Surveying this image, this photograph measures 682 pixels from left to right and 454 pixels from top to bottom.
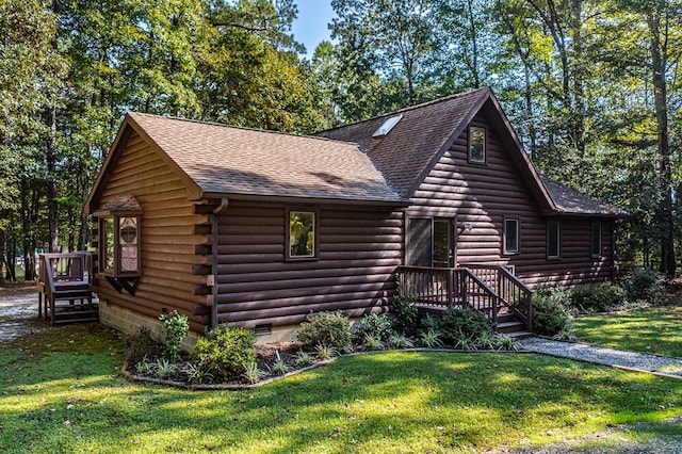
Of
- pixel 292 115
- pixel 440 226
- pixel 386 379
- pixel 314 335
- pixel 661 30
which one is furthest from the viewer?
pixel 292 115

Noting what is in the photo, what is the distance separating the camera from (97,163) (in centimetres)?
2334

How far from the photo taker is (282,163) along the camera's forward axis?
408 inches

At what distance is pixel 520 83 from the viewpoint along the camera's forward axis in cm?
2764

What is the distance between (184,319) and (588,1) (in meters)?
27.1

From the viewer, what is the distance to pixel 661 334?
10273mm

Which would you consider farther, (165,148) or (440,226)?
(440,226)

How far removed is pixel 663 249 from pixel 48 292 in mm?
23225

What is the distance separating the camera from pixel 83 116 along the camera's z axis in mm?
20922

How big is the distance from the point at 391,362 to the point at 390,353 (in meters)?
0.71

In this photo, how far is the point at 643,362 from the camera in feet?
26.4

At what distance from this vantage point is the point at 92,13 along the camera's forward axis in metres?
19.2

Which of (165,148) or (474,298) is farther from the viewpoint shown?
(474,298)

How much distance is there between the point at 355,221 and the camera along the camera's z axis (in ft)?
33.5

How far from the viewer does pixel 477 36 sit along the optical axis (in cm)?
2752

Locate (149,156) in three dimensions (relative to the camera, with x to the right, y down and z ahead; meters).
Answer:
(-4.34, -1.61, 10.05)

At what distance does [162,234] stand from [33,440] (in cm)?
527

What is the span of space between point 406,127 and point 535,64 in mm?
17519

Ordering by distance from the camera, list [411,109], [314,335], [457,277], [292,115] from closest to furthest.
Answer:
[314,335], [457,277], [411,109], [292,115]

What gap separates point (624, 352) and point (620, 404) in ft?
10.5

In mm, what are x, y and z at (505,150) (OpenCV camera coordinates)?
(5070, -2346, 13656)

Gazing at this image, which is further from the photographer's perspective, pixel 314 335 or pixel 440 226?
pixel 440 226

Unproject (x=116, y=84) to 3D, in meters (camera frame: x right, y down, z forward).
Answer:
(-10.65, -6.75, 21.05)
